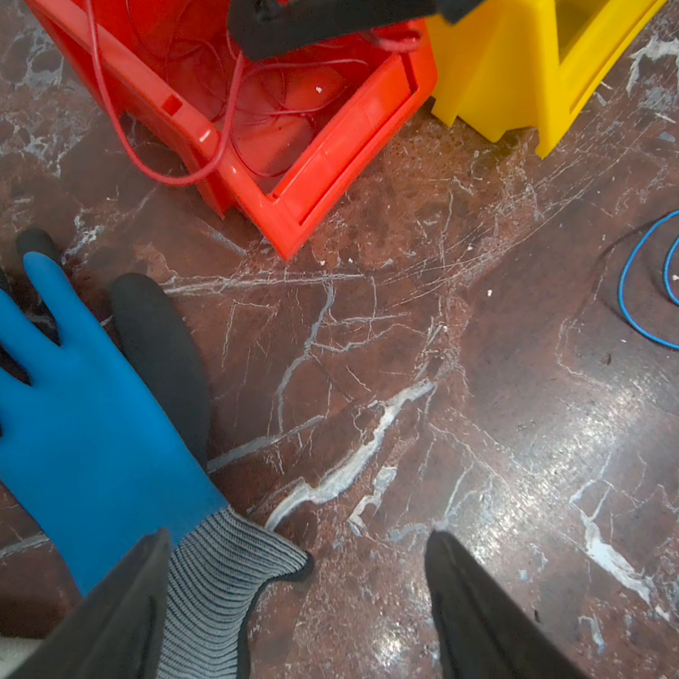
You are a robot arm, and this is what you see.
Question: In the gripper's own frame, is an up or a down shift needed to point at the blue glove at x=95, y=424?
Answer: down

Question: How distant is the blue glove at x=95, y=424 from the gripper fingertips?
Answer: approx. 124 millimeters

